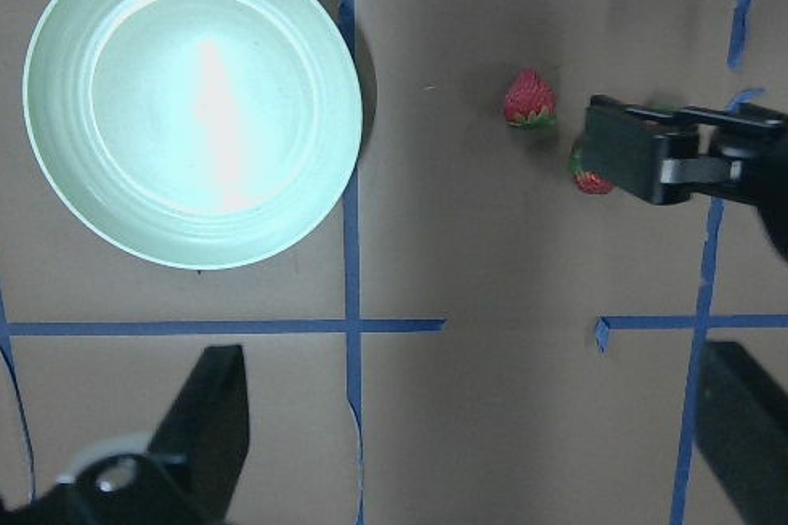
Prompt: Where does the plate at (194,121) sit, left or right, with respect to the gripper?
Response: Left

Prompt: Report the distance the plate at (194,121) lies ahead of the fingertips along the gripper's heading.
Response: 30.8 cm

